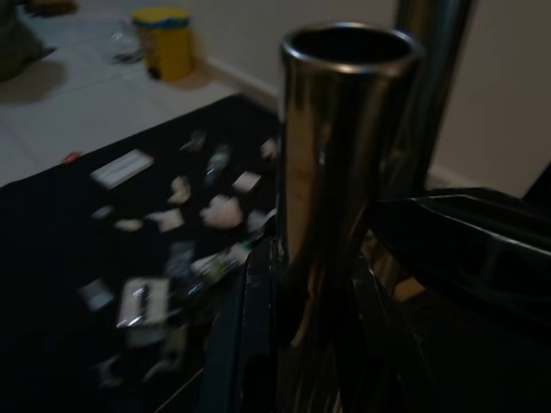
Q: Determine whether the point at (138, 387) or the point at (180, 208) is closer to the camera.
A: The closer one is the point at (138, 387).
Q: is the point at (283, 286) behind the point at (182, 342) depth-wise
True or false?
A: False
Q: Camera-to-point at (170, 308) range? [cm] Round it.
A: 72 cm.
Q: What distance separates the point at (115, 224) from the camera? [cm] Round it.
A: Depth: 90 cm.
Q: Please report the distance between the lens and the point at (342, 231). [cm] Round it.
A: It's about 6 cm away.
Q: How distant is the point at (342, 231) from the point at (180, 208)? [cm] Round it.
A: Somewhere around 93 cm.
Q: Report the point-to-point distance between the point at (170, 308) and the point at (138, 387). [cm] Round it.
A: roughly 16 cm
